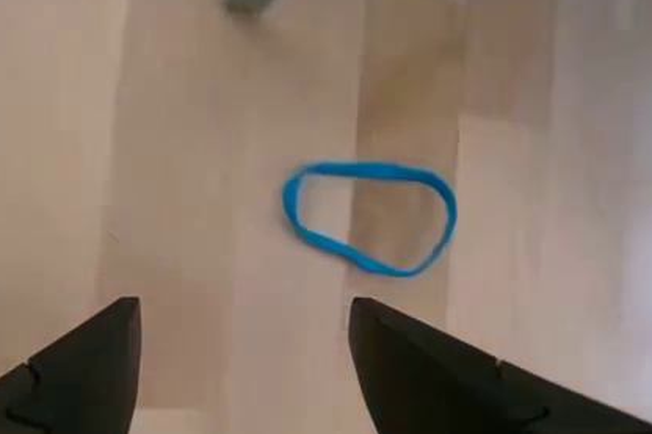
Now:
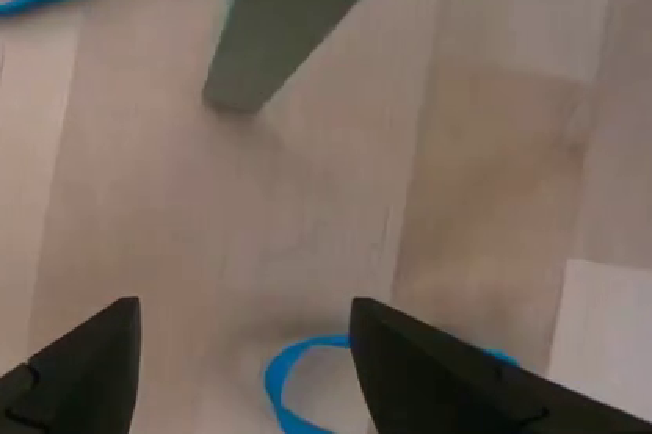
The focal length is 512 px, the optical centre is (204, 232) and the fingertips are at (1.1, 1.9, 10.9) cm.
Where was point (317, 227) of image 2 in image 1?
[306, 100]
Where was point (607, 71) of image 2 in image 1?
out of view
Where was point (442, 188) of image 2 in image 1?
[381, 74]
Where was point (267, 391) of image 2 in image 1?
[285, 209]
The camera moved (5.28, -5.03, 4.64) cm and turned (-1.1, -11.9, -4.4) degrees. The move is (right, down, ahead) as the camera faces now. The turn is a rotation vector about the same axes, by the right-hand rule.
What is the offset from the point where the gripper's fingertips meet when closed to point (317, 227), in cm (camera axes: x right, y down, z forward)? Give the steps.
Same point in image 1: (306, 100)
Lens distortion: small
Without the rotation = (306, 100) rotated by (1.1, 11.9, 4.4) degrees = (435, 93)
Disparity in y = 93 − 227 = -134 px
Pixels from centre = 93 − 232 = -139 px
Depth = (focal length × move down − pixels from centre × move ahead) ÷ disparity = (512 × (-5.03) − (-139) × 4.64) ÷ (-134) = (-2575.36 − (-644.96)) ÷ (-134) = -1930.4 ÷ (-134) = 14.4 cm
Right of the camera = (x − centre x) × depth ÷ focal length = (317 − 204) × 14.4 ÷ 512 = 3.2 cm
Down from the camera = (y − centre y) × depth ÷ focal length = (227 − 232) × 14.4 ÷ 512 = -0.1 cm
Offset = (right, down, depth) − fingertips = (3.2, -0.1, 14.4) − (1.1, 1.9, 10.9) = (2.1, -2.0, 3.5) cm
Between the fingers? no
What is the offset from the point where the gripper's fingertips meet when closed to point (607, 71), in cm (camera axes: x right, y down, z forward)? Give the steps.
Same point in image 1: out of view, so can't triangulate
Depth ≈ 14.2 cm
Right of the camera = (x − centre x) × depth ÷ focal length = (607 − 204) × 14.2 ÷ 512 = 11.2 cm
Down from the camera = (y − centre y) × depth ÷ focal length = (71 − 232) × 14.2 ÷ 512 = -4.5 cm
Offset = (right, down, depth) − fingertips = (11.2, -4.5, 14.2) − (1.1, 1.9, 10.9) = (10.1, -6.4, 3.3) cm
Between the fingers? no
